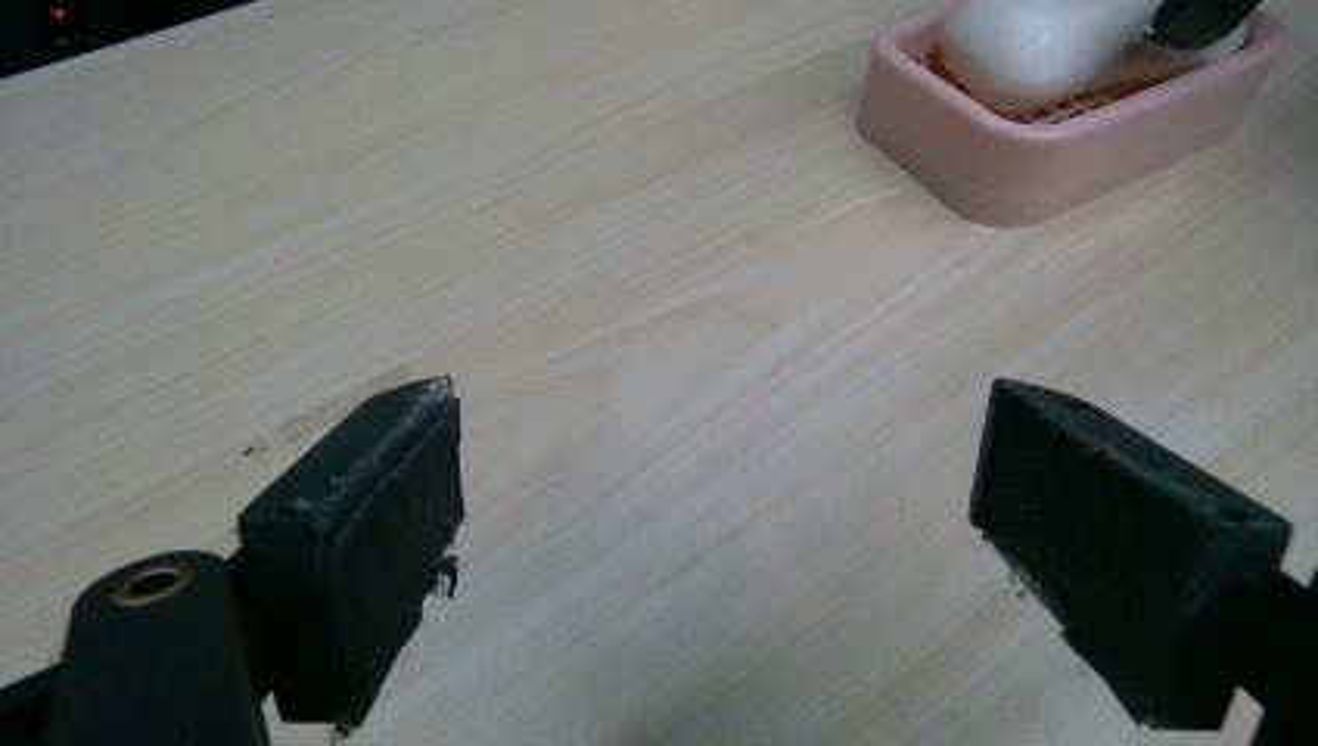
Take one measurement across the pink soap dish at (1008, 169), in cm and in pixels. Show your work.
Actual size ≈ 13.0 cm
Edge pixels: (859, 117), (1238, 120)
Apparent size = √((1238 - 859)² + (120 - 117)²) = 379 px
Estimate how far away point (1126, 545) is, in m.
0.072
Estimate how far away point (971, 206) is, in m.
0.227
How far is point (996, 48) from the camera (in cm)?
21.5
